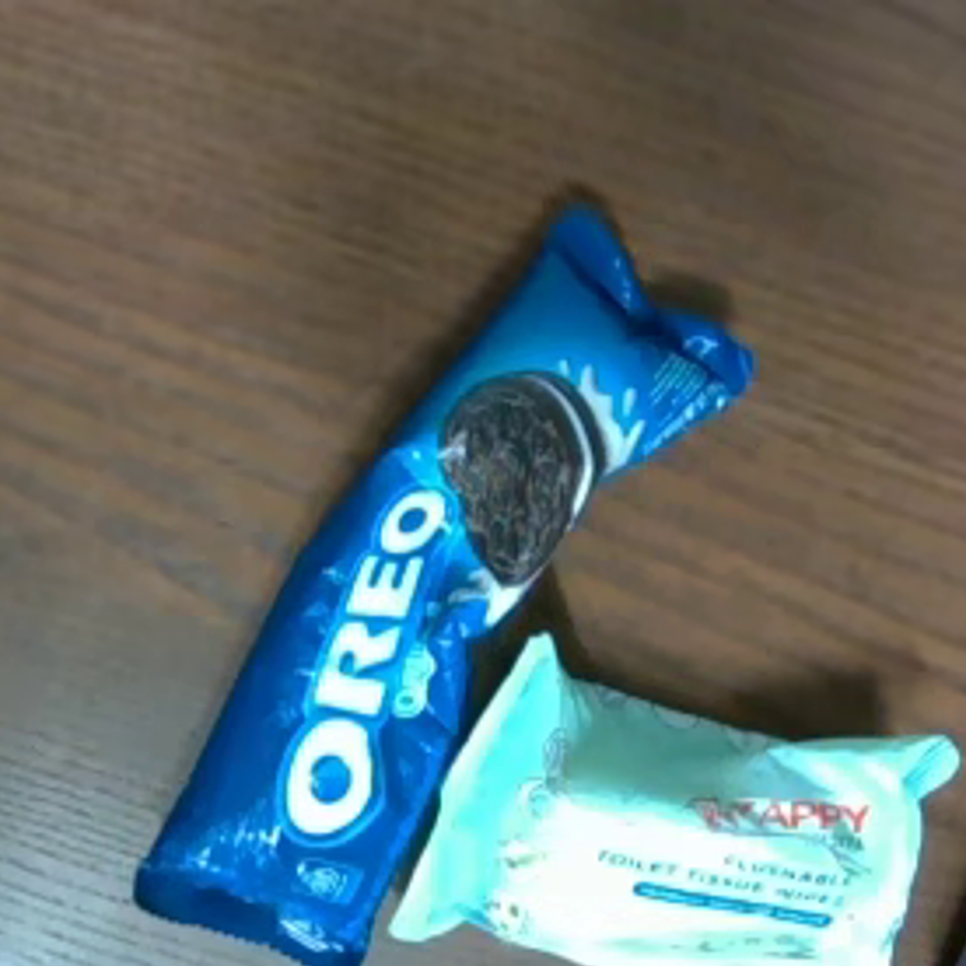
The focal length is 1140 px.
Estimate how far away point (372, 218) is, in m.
0.29
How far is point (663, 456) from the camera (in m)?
0.29
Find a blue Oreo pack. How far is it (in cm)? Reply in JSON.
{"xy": [593, 372], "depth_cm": 26.2}
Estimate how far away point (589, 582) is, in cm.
29.4
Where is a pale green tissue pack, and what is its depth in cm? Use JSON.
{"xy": [663, 845], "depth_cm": 26.1}
